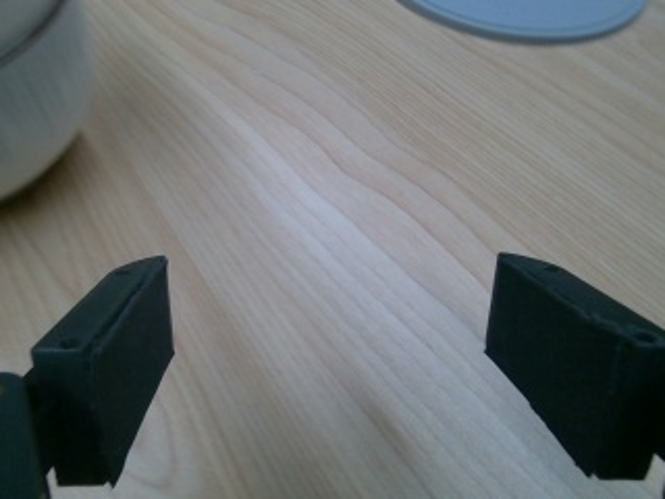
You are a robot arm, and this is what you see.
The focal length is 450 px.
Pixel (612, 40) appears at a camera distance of 25.0 centimeters.
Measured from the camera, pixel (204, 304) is 14.5 centimeters away.
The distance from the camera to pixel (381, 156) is 18.8 centimeters.
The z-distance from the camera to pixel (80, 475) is 6.4 centimeters.
